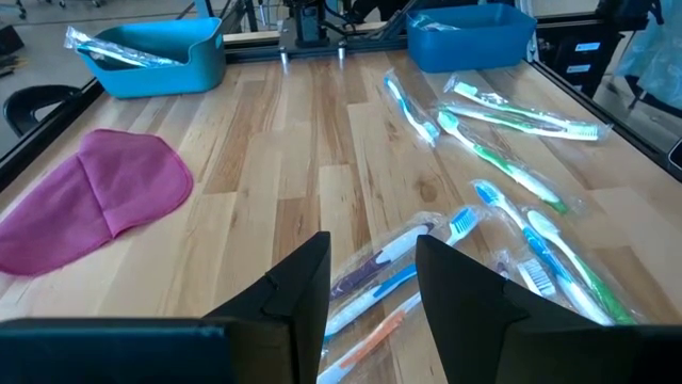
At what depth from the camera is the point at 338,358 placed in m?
0.229

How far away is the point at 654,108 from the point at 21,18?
683.2cm

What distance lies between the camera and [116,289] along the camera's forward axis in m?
0.282

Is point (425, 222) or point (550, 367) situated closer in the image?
point (550, 367)

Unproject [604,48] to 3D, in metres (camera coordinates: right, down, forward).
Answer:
(0.510, -0.285, 0.665)

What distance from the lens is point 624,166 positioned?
0.360m

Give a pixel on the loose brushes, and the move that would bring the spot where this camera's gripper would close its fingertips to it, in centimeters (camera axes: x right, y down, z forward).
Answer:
(512,214), offset (14.2, -0.1, 20.1)

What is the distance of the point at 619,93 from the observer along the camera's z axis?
220.9 centimetres

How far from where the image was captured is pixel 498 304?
64mm

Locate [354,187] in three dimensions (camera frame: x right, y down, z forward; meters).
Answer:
(0.012, -0.008, 0.363)

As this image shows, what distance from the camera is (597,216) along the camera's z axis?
12.24 inches

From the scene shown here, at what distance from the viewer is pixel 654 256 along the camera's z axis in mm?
275

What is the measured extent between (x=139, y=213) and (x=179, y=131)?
166 mm

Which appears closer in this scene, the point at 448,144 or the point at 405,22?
the point at 448,144

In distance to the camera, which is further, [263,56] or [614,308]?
[263,56]

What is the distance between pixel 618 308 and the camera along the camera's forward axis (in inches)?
9.25

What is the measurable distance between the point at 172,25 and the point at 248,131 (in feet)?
1.008

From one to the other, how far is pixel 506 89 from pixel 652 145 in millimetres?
194
